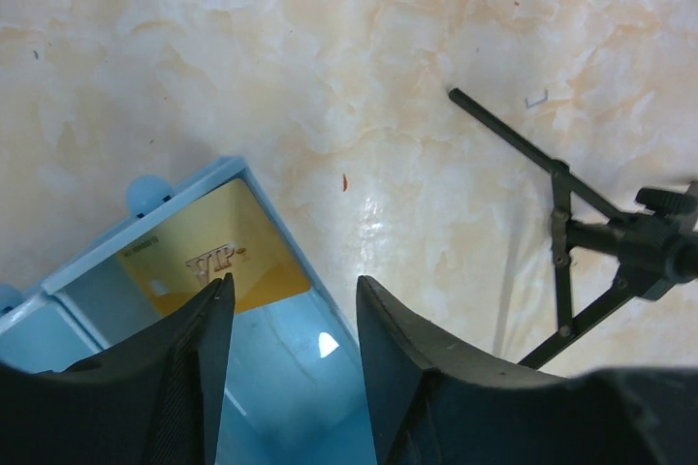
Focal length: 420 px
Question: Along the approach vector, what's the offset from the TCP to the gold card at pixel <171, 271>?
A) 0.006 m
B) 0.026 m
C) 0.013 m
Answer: B

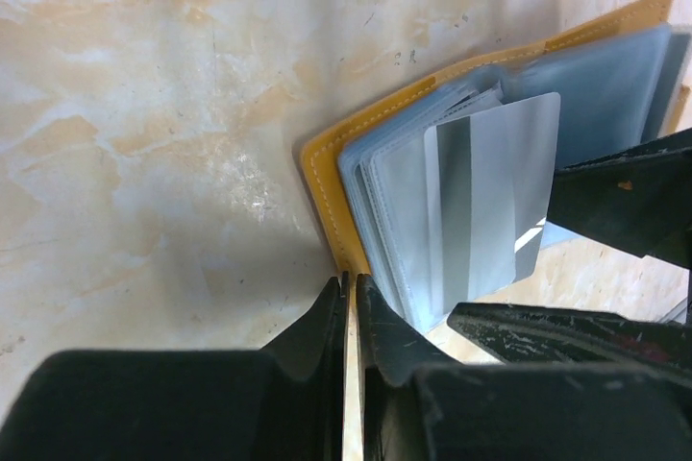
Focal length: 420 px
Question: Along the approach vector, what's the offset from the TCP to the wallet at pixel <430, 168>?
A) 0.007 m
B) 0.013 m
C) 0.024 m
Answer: C

